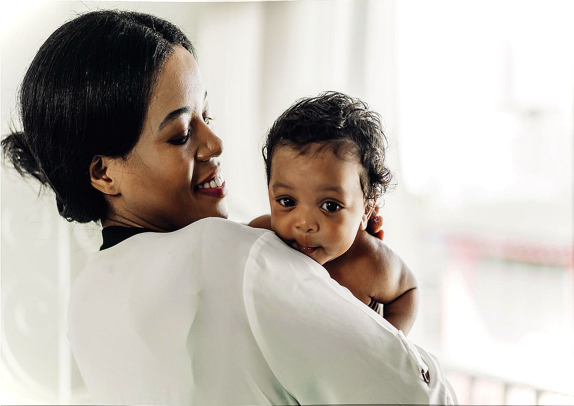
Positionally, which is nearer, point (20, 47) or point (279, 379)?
point (279, 379)

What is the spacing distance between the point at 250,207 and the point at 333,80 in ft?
1.26

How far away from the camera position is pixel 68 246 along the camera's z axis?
3.82 feet

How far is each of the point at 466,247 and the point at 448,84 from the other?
0.50 metres

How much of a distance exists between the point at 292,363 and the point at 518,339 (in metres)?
1.18

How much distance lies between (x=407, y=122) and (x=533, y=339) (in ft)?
2.47

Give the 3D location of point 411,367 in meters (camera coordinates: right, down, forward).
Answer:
(0.16, 0.21, 0.59)

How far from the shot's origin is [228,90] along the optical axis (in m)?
1.22

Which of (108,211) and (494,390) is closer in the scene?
(108,211)

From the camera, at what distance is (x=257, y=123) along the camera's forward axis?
1182mm

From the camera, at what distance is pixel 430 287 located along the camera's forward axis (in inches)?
60.1

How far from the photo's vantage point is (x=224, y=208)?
80cm

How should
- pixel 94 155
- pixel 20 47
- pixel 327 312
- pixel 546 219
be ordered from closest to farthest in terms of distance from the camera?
pixel 327 312 < pixel 94 155 < pixel 20 47 < pixel 546 219

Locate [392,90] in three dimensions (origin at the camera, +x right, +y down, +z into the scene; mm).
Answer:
(294, -316, 1307)

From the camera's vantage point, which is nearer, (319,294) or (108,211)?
(319,294)

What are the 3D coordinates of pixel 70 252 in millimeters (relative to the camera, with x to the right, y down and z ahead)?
(-542, 124, 1168)

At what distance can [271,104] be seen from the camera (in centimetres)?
116

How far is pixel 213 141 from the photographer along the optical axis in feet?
2.35

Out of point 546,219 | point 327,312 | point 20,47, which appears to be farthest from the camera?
point 546,219

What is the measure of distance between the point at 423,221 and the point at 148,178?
3.22ft

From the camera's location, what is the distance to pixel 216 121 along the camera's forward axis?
4.18 ft

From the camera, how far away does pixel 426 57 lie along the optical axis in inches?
51.4

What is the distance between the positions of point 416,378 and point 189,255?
0.32 meters
